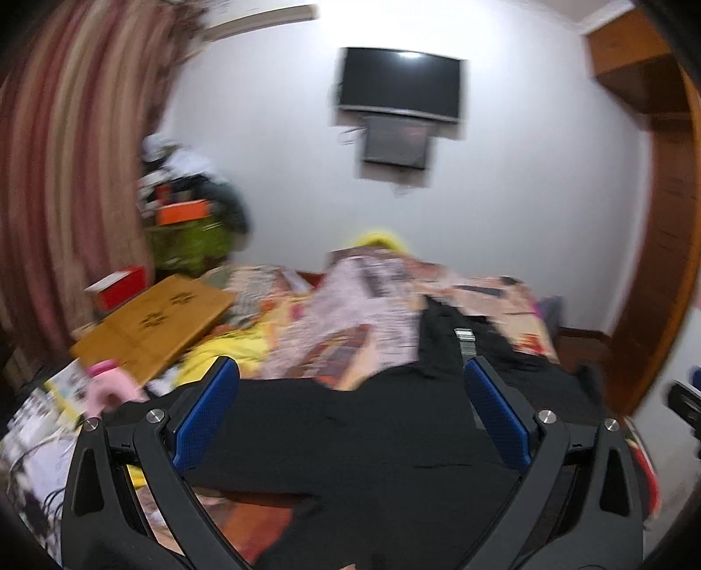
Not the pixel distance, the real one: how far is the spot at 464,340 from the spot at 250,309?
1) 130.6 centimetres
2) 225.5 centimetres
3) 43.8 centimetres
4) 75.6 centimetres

4

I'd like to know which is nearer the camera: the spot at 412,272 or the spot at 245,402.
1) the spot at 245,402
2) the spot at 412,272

1

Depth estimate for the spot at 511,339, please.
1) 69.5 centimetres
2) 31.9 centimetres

1

